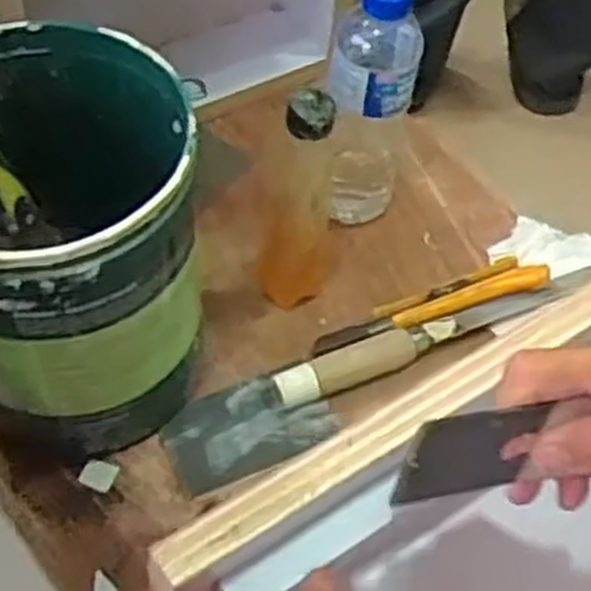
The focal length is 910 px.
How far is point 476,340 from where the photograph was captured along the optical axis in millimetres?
683

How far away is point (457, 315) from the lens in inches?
27.06

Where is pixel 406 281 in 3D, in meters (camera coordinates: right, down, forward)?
(0.087, -0.011, 0.723)

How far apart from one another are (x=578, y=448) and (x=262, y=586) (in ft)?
0.515

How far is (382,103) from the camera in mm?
643

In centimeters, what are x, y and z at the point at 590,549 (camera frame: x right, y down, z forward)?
(17.7, 15.3, 54.6)

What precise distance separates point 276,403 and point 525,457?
0.266m

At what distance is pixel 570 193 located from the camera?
4.432ft

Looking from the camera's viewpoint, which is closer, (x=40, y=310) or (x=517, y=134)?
(x=40, y=310)

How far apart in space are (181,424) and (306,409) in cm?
8.9

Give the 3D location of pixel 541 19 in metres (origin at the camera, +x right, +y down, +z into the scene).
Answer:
(0.345, -0.387, 1.290)

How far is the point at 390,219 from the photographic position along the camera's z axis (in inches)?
29.81

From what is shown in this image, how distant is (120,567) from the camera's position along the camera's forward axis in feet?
1.892

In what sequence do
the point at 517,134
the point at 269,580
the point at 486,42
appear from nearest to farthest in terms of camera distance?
the point at 269,580 < the point at 517,134 < the point at 486,42

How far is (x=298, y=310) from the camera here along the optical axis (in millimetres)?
697

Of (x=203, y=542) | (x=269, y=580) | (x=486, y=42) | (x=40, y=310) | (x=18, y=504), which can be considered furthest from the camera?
(x=486, y=42)

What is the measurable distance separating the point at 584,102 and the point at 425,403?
112.2 centimetres

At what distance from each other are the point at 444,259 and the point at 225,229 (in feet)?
0.587

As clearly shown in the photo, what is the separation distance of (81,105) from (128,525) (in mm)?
271

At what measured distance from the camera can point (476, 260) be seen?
2.451 ft

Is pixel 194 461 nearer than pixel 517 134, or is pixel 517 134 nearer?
pixel 194 461

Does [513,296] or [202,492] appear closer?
[202,492]

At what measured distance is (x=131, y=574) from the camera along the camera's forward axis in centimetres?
57.5
